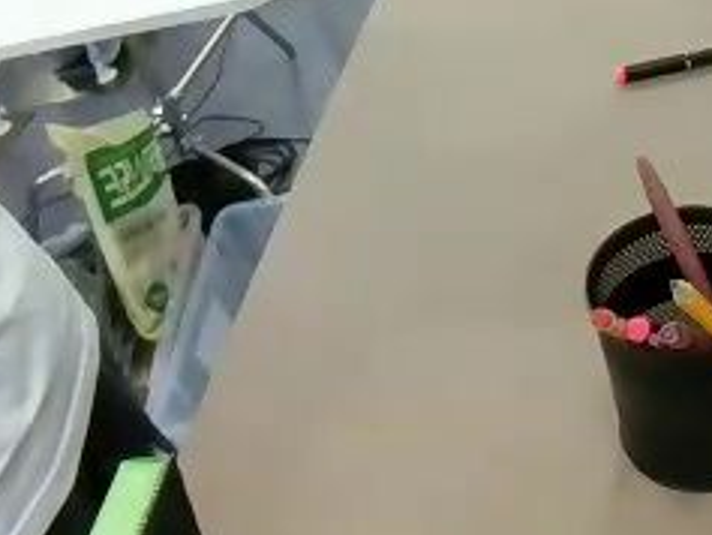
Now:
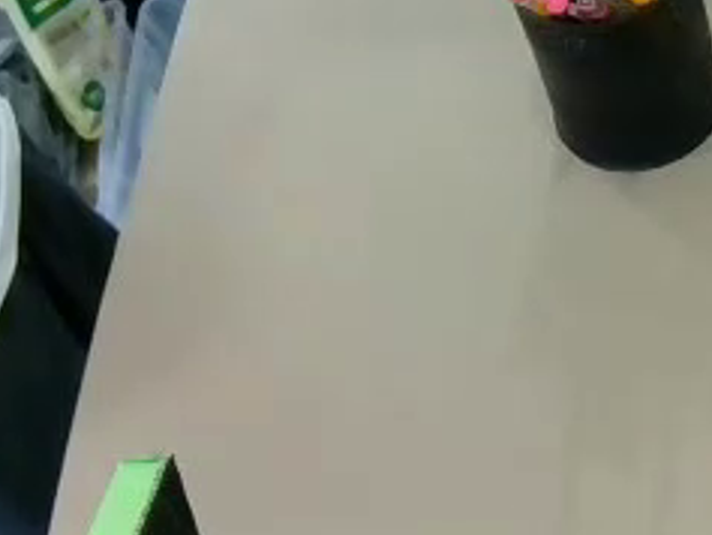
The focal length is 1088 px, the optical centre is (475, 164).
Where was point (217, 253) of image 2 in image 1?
[268, 514]
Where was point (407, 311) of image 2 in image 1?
out of view
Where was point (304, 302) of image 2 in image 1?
out of view
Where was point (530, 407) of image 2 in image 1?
out of view
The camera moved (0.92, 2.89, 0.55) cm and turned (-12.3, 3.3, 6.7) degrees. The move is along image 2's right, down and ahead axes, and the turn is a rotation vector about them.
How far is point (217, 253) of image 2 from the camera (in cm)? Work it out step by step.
Match in image 1: (268, 514)
Lens distortion: too large to triangulate
Depth by eye ≈ 53.3 cm
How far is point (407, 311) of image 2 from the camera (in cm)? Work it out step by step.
Match in image 1: out of view, so can't triangulate
Depth by eye ≈ 48.2 cm
